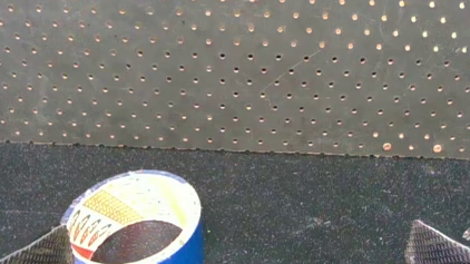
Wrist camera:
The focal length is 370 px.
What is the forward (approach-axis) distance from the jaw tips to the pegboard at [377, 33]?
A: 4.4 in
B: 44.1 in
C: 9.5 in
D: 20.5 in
C
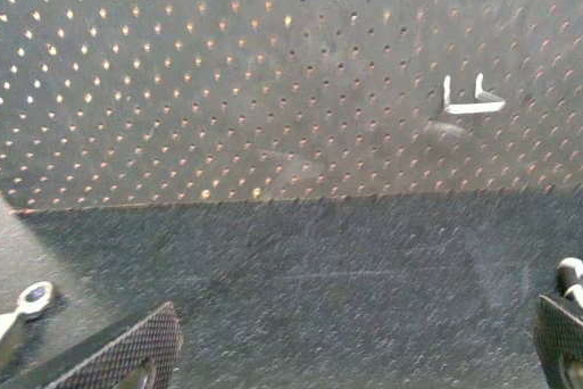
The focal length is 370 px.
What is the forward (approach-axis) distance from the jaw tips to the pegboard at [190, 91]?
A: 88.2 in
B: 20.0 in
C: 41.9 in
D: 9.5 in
D
